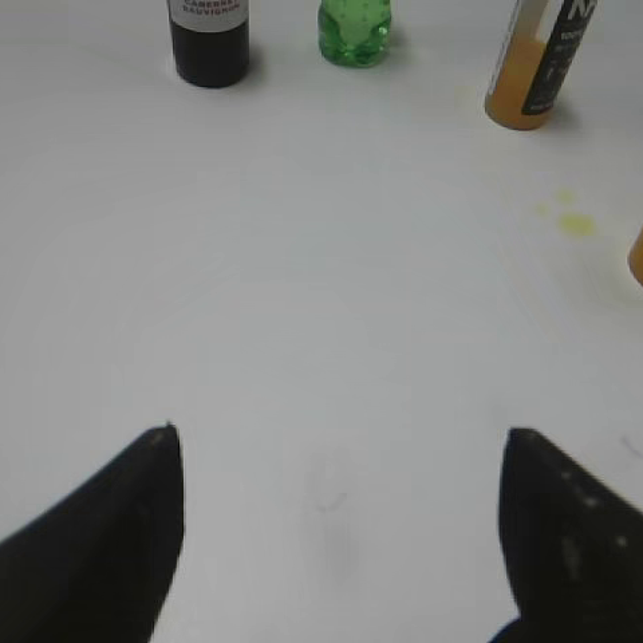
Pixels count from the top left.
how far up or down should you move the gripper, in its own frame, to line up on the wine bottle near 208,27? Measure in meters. up 0.091 meters
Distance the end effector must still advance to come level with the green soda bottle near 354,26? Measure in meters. 0.439 meters
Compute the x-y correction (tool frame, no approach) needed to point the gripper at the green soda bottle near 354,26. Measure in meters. right 0.014 meters; up 0.093 meters
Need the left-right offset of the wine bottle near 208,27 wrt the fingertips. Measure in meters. left 0.090 meters
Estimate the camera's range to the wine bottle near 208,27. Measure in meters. 0.466 meters
